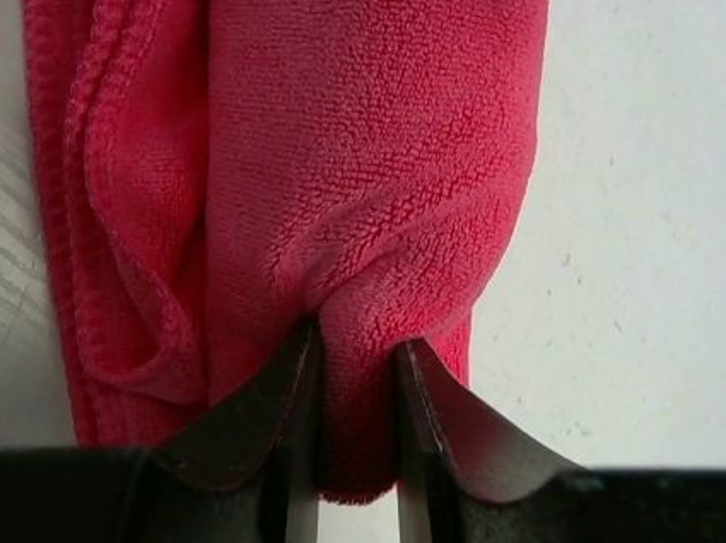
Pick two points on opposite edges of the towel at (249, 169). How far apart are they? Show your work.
Physical size: about 10.3 cm
Edge pixels: (36, 169), (530, 169)
Size in pixels = 530 - 36 = 494 px
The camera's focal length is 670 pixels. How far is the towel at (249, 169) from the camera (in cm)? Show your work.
Distance = focal length * physical size / size in pixels = 670 * 10.3 / 494 = 14.0 cm
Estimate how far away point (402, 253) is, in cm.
13.2
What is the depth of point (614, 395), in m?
0.33
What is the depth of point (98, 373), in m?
0.14
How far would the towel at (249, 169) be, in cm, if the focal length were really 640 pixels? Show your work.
Distance = focal length * physical size / size in pixels = 640 * 10.3 / 494 = 13.3 cm
